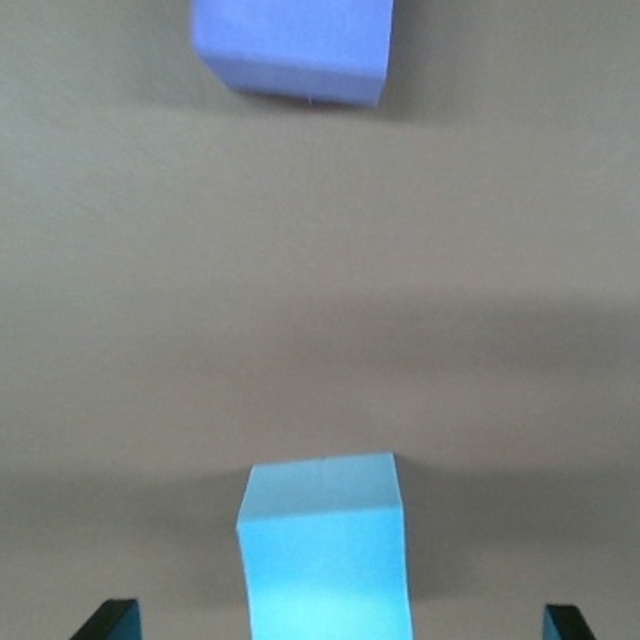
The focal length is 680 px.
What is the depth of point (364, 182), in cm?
27.6
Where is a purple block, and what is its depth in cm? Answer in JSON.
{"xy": [295, 20], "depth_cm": 20.7}
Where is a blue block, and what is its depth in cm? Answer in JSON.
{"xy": [327, 554], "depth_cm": 24.6}
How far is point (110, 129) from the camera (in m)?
0.263
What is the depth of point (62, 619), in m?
0.306
